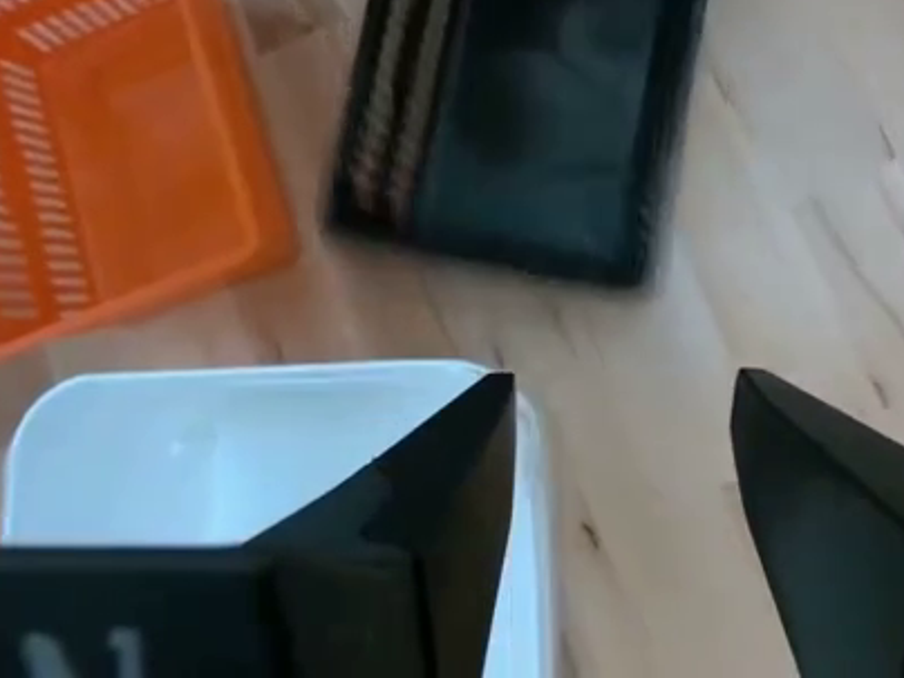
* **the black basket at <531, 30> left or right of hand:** left
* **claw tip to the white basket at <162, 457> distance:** 0.232m
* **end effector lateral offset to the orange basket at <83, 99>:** left by 0.218m
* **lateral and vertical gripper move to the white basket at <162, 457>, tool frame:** left by 0.158m, down by 0.104m
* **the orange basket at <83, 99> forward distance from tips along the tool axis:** 0.230m
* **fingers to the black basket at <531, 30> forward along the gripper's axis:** 0.218m
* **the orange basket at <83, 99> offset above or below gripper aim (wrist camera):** up by 0.018m
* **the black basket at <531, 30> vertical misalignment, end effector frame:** up by 0.046m
